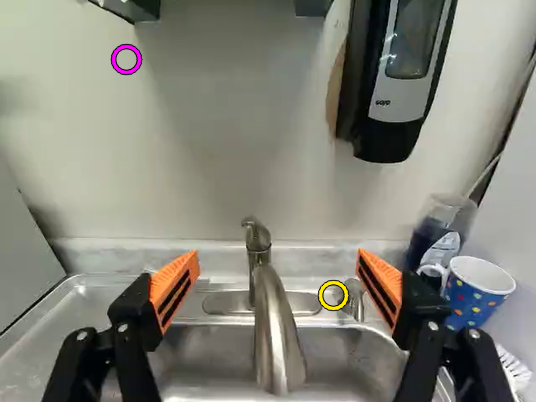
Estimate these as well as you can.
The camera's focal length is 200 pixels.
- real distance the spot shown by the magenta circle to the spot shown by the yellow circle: 0.609 m
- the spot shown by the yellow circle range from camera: 0.456 m
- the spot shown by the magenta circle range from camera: 0.330 m
